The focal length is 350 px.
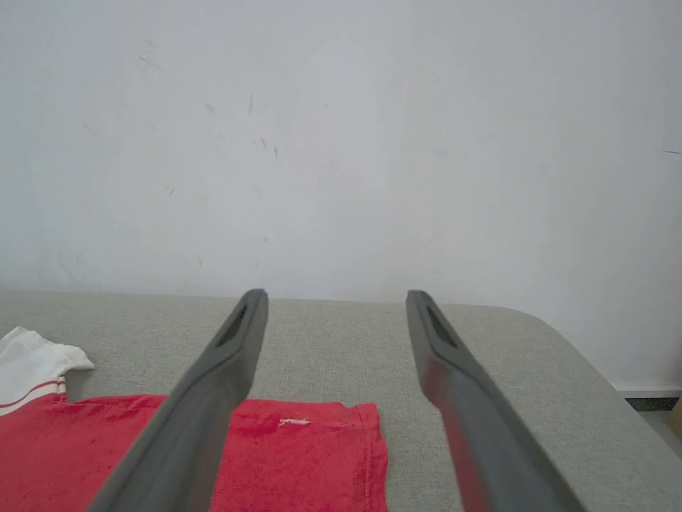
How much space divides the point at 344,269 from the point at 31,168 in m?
0.55

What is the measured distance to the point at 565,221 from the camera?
23.02 inches

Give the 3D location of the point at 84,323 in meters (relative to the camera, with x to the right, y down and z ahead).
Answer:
(-0.322, 0.084, 0.430)

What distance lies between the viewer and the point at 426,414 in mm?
316

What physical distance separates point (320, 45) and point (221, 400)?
0.52 meters

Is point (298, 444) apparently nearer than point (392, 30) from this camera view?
Yes

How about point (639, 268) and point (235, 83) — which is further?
point (639, 268)

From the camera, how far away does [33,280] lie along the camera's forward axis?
646 mm

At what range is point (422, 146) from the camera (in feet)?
1.76

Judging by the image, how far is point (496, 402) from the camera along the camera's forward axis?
67 millimetres

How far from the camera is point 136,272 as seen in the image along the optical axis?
0.64 metres

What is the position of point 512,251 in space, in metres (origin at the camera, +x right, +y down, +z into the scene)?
(0.299, -0.008, 0.609)

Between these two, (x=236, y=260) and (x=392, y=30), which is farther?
(x=236, y=260)

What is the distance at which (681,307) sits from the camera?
0.66 m

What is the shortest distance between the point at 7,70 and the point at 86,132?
0.456 ft

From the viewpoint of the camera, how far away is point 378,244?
0.61 m

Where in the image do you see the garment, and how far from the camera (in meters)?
(28,449), 0.256 meters

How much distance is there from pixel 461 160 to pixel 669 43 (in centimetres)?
32.8
